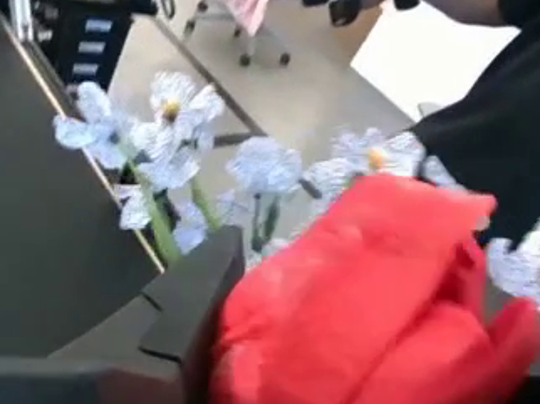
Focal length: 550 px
Are my fingertips within 0.053 metres of the red tulip bud seen at (371, 297)? Return a boolean. Answer: True
